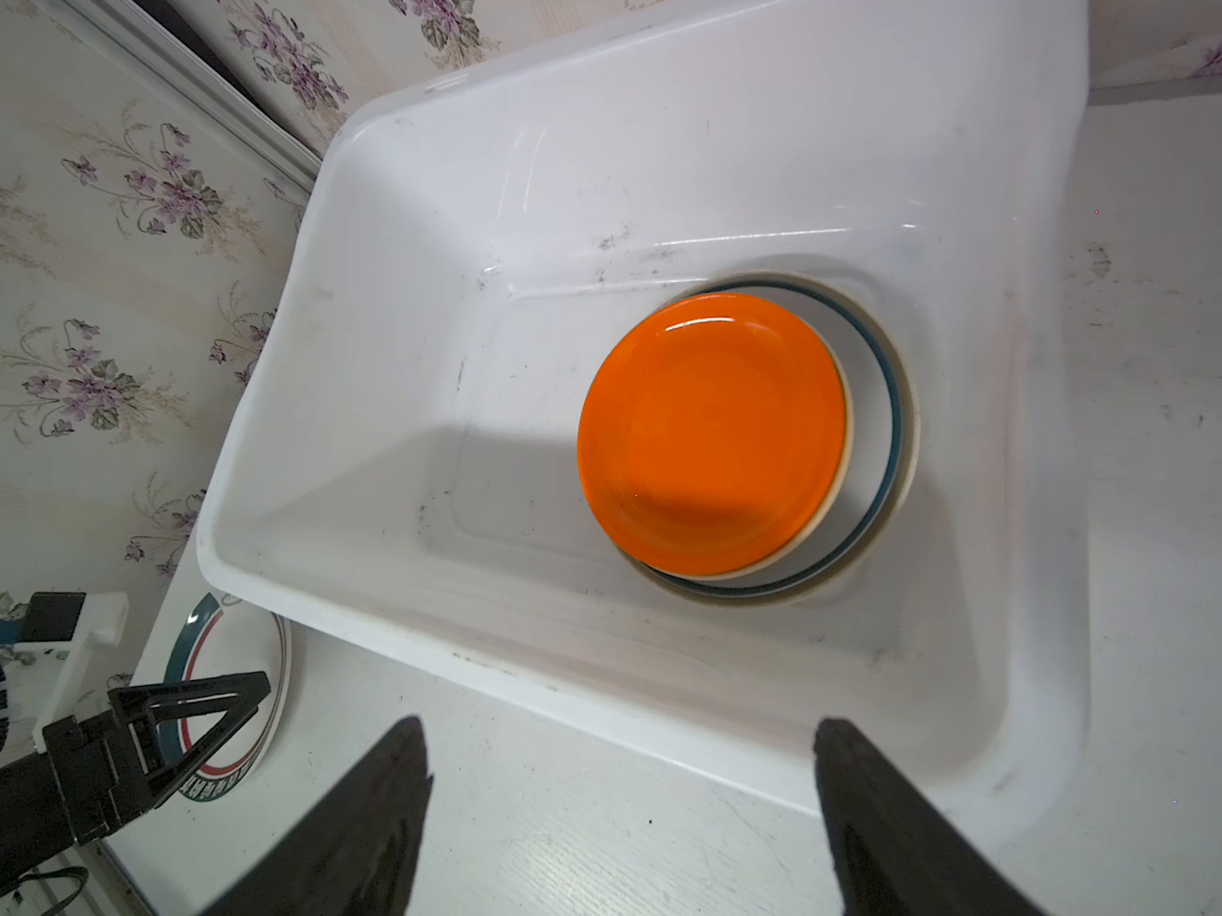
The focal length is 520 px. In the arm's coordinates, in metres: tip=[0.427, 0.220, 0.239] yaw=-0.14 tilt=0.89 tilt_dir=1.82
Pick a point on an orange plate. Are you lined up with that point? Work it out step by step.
Orange plate: pixel (711, 433)
Where the gripper would land if it went straight down: (788, 679)
Error right in the image: about -0.021 m
Error up in the image: about 0.122 m
Image right, in the arm's axes = (cos(yaw), sin(yaw)) = (cos(-0.14), sin(-0.14)) = (0.990, -0.140)
Image up, in the arm's axes = (-sin(yaw), cos(yaw)) = (0.140, 0.990)
Move = error right * image right + error up * image up = -0.021 * (0.990, -0.140) + 0.122 * (0.140, 0.990) = (-0.004, 0.124) m
Target = tip + move = (0.427, 0.220) + (-0.004, 0.124) = (0.423, 0.344) m
Length of the move = sqrt((-0.004)^2 + 0.124^2) = 0.124 m
Lined up (within 0.02 m)? 0.124 >= 0.02, so no
